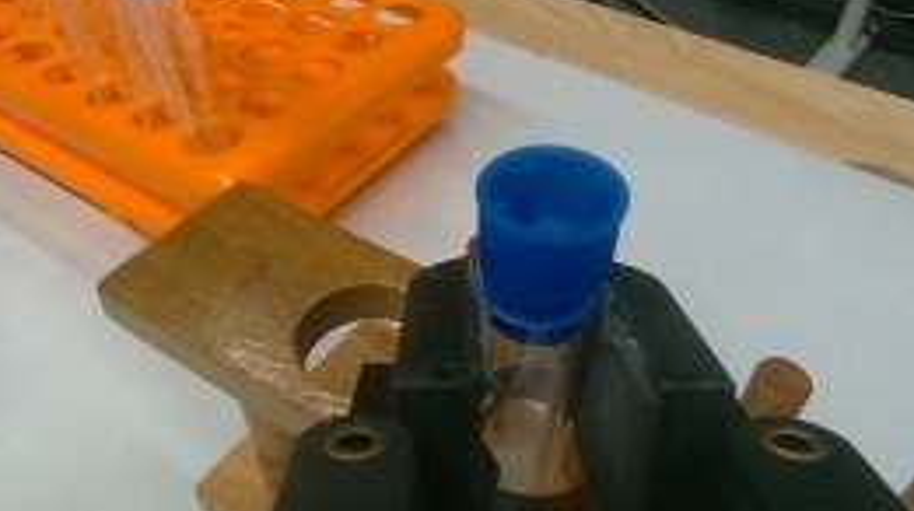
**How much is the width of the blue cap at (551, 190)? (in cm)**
~1.2 cm.

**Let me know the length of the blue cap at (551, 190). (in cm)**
~1.9 cm.

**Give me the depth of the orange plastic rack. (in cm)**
~25.5 cm.

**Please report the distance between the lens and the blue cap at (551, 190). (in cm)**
~7.2 cm.

